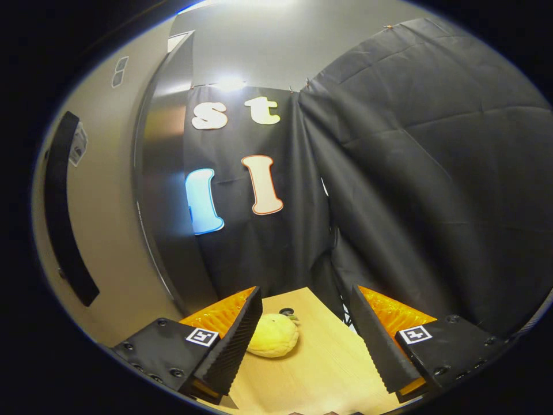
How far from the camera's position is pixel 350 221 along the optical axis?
756 millimetres

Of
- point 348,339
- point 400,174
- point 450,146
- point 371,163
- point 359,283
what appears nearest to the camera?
point 450,146

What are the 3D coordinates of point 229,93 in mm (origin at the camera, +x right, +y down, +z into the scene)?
(-310, -757, 873)

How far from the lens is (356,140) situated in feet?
2.148

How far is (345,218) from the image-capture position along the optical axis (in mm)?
789

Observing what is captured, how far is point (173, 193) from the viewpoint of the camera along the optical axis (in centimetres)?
38.4

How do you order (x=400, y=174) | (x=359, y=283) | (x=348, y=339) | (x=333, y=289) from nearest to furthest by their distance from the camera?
(x=348, y=339) → (x=400, y=174) → (x=359, y=283) → (x=333, y=289)

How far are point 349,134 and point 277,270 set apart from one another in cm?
77.8

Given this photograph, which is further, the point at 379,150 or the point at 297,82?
the point at 297,82

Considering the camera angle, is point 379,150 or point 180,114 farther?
point 379,150

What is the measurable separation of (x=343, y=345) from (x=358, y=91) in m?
1.061

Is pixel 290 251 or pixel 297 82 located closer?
pixel 290 251

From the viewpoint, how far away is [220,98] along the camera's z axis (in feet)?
2.751

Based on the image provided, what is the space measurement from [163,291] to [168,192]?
0.227 meters

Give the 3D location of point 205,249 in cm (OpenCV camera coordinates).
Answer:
(-28.6, 18.6, 67.9)

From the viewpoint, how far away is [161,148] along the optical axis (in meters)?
0.311

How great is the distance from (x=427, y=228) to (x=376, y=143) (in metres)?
0.390

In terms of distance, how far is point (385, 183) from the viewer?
22.50 inches

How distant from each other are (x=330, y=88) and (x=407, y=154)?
0.592 meters

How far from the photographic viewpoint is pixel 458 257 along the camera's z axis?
0.327m

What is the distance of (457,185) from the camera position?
0.325 metres

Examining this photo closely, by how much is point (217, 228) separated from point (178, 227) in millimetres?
311

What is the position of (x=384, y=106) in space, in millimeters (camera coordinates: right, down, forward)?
(377, -433, 494)
